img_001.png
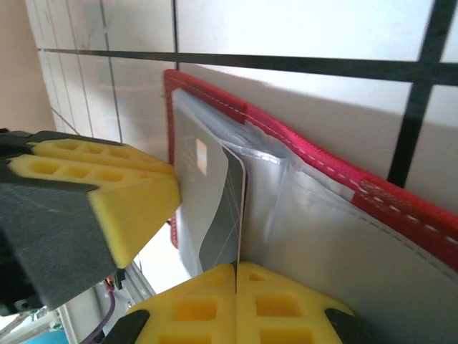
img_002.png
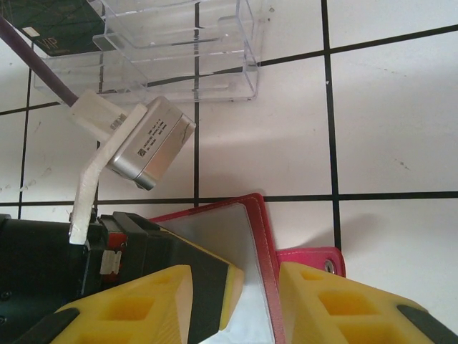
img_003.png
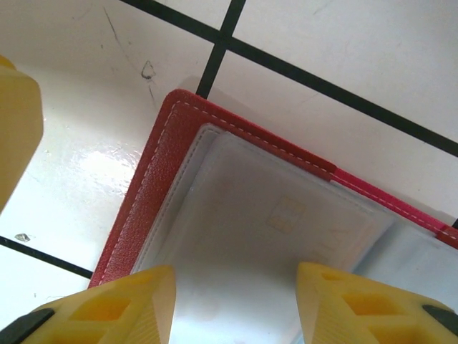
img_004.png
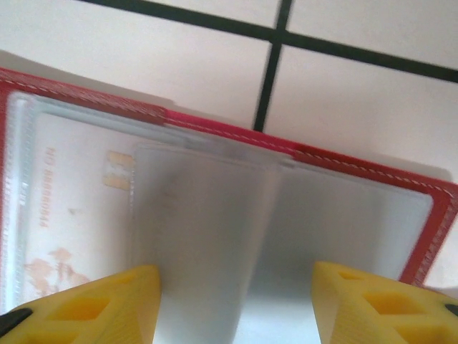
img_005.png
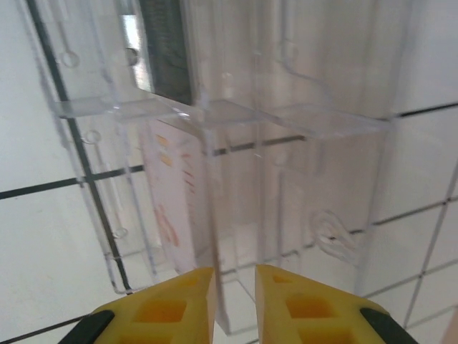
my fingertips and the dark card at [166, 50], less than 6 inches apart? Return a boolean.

true

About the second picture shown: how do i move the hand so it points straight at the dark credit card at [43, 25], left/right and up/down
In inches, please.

5.9 inches left, 3.1 inches up

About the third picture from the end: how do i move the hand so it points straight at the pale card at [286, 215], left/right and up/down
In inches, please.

0.6 inches right, 0.8 inches up

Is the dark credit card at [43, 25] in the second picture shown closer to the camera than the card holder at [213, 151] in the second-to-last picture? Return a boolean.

false

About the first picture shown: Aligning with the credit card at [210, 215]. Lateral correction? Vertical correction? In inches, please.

0.4 inches left, 0.3 inches up

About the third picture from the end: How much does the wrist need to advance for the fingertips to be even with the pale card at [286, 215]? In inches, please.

0.3 inches

